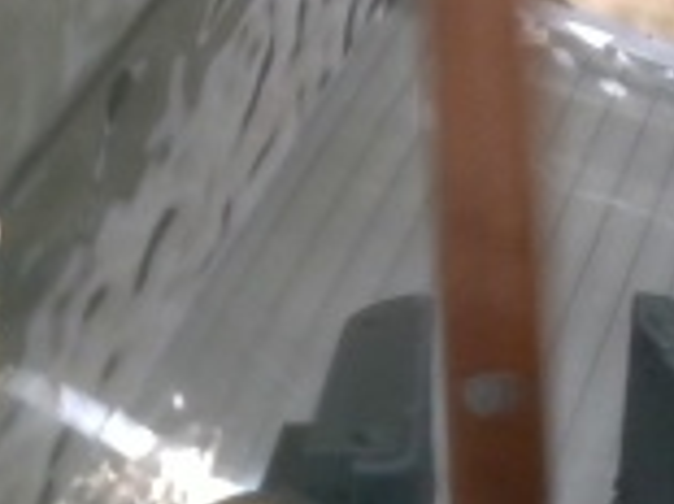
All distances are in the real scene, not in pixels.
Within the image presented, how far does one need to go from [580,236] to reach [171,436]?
0.107m

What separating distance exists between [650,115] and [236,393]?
129 millimetres

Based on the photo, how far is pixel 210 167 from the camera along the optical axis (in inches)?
8.10

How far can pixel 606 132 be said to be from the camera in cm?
24.3

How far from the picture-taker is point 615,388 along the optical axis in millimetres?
207

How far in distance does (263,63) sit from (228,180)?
0.027m

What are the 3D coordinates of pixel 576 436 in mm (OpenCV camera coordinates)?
(53, 41, 202)

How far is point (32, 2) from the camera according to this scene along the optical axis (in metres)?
0.183

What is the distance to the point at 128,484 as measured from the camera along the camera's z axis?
201 millimetres

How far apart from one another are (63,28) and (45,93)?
13mm

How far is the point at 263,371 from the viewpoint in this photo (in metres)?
0.212

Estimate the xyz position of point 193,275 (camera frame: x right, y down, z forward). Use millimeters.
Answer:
(-32, 6, 218)

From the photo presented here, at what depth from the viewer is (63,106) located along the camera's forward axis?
0.201m

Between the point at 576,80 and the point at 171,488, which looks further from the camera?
the point at 576,80

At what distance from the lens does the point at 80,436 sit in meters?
0.207

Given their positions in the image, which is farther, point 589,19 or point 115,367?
point 589,19
